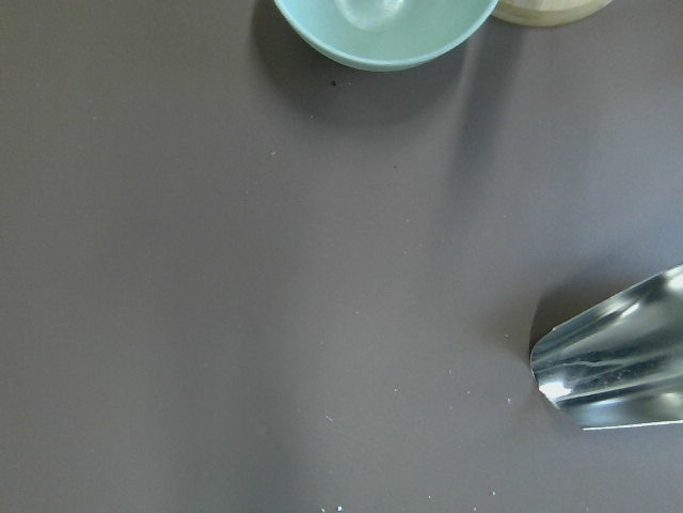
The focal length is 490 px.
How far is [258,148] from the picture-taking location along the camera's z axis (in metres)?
0.315

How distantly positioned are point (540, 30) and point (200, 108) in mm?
224

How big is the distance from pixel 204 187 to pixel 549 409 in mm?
270

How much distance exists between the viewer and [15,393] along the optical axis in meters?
0.316

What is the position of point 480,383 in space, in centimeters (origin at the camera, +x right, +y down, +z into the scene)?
(9.1, 8.5, 32.7)

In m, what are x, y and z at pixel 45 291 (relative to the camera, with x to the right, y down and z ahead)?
(-0.189, 0.023, 0.314)

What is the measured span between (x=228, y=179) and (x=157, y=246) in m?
0.063

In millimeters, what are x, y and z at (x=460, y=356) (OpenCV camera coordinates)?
(78, 67, 325)

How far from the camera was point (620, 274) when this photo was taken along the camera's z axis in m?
0.327

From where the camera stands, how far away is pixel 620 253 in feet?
1.071

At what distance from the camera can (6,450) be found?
317 mm

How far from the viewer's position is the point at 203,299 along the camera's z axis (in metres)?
0.318

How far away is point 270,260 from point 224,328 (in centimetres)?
5.3

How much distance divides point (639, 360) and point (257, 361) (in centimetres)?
24.3

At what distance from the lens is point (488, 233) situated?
1.058 feet

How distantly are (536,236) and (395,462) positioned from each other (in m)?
0.175

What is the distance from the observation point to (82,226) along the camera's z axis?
1.026 ft

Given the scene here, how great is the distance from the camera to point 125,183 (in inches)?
12.30
